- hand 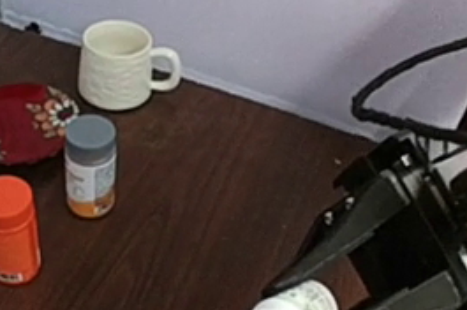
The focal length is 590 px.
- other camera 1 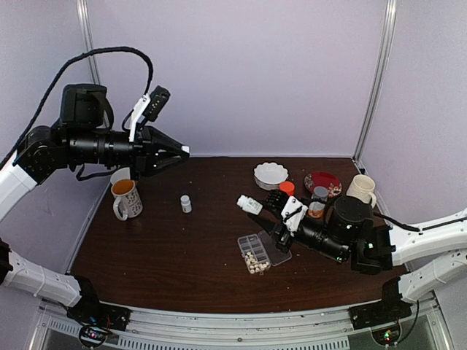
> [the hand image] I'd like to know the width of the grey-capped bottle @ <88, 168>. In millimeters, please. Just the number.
50
